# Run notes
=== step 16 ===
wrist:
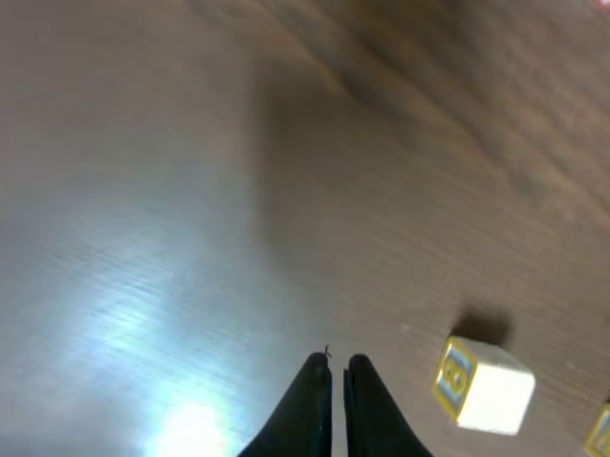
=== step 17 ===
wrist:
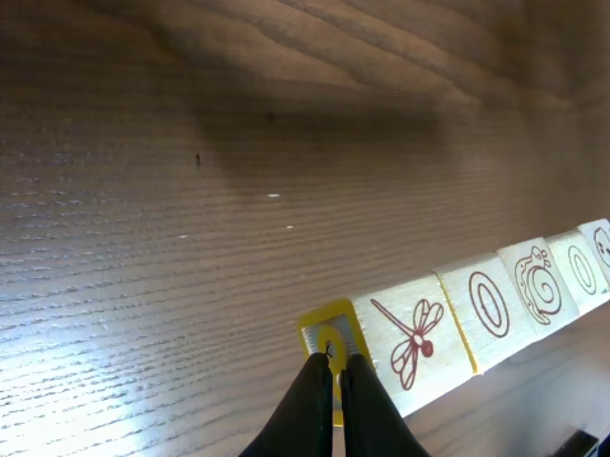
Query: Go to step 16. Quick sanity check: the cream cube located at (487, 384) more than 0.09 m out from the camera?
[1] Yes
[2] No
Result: [1] Yes
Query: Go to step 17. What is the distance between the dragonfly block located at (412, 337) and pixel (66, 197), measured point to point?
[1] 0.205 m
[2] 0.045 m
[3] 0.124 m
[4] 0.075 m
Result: [3] 0.124 m
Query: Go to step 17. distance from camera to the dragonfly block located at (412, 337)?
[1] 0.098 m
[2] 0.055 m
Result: [1] 0.098 m
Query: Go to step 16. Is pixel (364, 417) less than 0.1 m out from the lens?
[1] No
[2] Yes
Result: [2] Yes
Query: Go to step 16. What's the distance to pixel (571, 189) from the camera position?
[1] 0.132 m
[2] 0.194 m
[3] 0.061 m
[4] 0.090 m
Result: [2] 0.194 m
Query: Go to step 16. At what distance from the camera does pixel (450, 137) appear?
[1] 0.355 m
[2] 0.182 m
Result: [2] 0.182 m
